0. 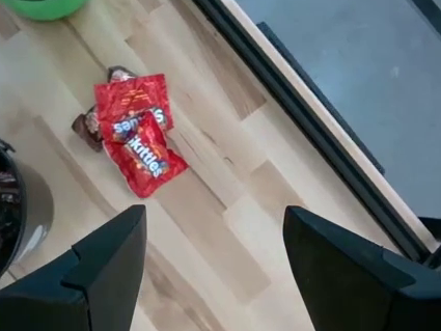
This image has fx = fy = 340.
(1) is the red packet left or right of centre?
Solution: left
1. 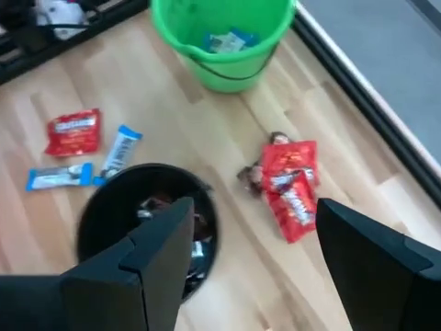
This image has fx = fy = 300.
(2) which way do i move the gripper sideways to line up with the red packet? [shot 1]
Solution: left
